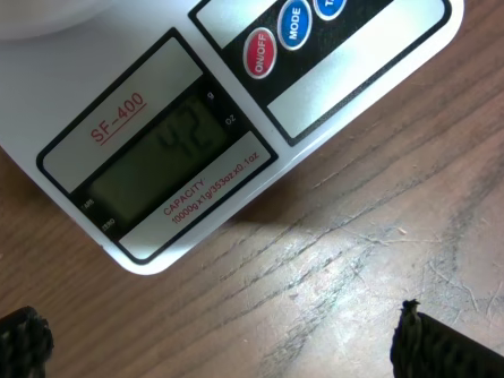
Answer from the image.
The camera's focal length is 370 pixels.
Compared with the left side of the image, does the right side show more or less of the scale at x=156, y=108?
Less

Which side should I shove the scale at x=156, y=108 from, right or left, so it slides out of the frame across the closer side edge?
Right

